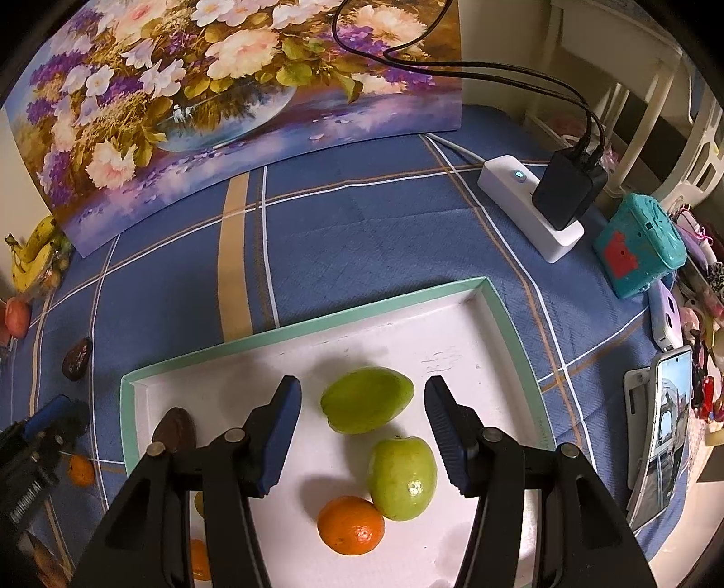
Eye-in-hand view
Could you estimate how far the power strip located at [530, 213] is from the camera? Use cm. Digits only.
20.4

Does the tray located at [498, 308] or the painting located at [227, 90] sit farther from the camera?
painting

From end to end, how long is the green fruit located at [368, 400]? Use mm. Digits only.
51

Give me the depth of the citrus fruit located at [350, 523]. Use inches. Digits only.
4.6

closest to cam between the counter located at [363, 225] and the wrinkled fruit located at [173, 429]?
wrinkled fruit

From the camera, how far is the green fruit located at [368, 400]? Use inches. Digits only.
5.7

